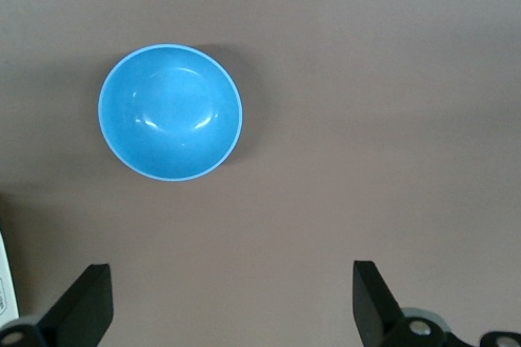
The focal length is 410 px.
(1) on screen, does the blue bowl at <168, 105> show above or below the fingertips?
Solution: above
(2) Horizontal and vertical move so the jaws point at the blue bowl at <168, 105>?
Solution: left 85 millimeters and up 50 millimeters
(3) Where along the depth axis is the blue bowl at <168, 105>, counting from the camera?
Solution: about 426 millimeters
